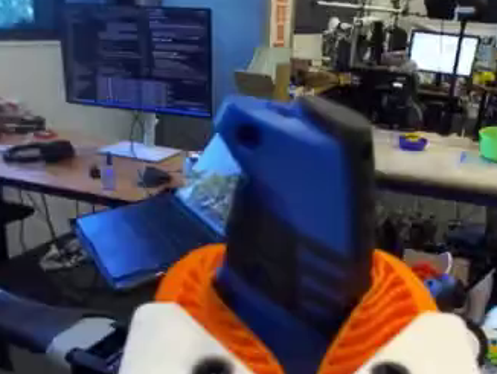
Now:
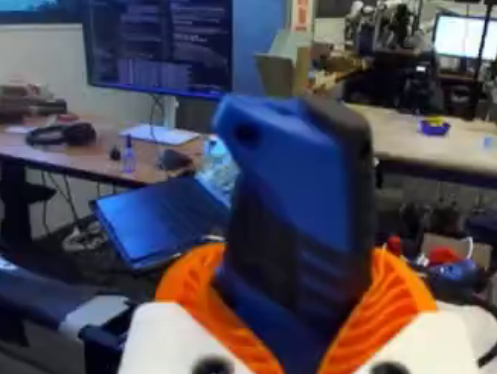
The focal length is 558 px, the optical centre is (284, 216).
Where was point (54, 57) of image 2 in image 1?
[31, 74]
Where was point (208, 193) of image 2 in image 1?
[188, 209]
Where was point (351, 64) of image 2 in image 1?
[329, 80]
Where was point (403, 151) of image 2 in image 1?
[381, 166]
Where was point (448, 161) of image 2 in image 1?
[426, 175]
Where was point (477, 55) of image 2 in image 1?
[452, 71]
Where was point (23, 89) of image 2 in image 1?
[0, 106]
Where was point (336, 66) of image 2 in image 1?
[314, 82]
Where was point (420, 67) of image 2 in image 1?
[396, 83]
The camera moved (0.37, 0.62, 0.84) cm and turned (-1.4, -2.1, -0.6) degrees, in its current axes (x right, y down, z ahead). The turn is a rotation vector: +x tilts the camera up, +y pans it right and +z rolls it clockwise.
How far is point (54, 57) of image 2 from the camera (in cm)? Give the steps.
Same point in image 1: (31, 74)
Lens distortion: small
Without the rotation = (31, 74) rotated by (1.4, 2.1, 0.6) degrees = (55, 59)
Disparity in y = 59 − 57 = 2 px, too small to triangulate
Depth ≈ 261.4 cm
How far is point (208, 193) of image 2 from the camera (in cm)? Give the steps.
Same point in image 1: (188, 209)
Lens distortion: small
Without the rotation = (188, 209) rotated by (1.4, 2.1, 0.6) degrees = (209, 195)
Disparity in y = 195 − 193 = 2 px, too small to triangulate
Depth ≈ 126.8 cm
